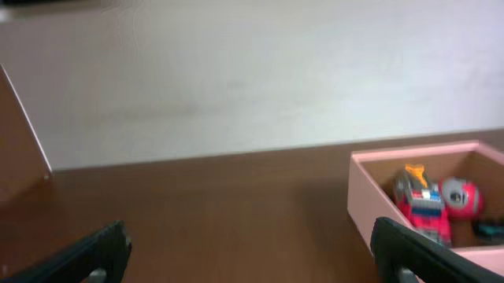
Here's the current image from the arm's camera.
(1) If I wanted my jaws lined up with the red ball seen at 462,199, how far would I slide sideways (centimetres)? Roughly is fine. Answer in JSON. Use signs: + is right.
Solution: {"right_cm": 29}
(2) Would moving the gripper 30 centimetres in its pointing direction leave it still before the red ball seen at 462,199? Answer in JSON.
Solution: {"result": false}
